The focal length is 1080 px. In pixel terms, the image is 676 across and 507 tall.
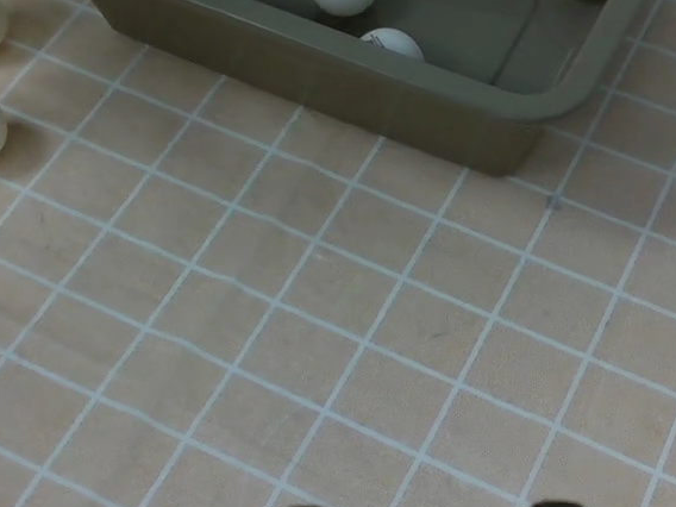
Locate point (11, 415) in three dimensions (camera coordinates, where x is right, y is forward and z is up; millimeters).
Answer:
(-148, 499, -74)

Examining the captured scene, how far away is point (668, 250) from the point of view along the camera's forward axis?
526mm

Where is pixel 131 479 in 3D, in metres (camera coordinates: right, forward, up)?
(-0.091, 0.478, -0.100)

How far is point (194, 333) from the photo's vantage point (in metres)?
0.515

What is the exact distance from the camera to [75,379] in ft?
1.663

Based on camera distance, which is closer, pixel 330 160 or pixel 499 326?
pixel 499 326

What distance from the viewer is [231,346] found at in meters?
0.510

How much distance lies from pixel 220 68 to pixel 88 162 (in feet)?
0.284

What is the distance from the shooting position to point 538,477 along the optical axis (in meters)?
0.466

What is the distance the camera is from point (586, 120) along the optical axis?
572 mm

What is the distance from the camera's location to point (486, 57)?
593mm

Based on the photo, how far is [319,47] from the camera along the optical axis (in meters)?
0.484

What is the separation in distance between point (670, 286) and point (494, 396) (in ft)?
0.348

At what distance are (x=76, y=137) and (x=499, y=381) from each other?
0.853 ft

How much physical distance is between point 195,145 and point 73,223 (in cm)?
7.5

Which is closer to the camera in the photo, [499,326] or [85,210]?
[499,326]

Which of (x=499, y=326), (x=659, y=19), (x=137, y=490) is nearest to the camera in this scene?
(x=137, y=490)

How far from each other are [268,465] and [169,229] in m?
0.139

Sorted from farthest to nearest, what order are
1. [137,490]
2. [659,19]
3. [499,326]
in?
[659,19] > [499,326] > [137,490]

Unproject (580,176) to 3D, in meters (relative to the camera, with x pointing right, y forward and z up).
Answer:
(0.125, 0.552, 0.040)

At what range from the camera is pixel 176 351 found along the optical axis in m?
0.510

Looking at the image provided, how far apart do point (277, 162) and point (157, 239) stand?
0.075 m
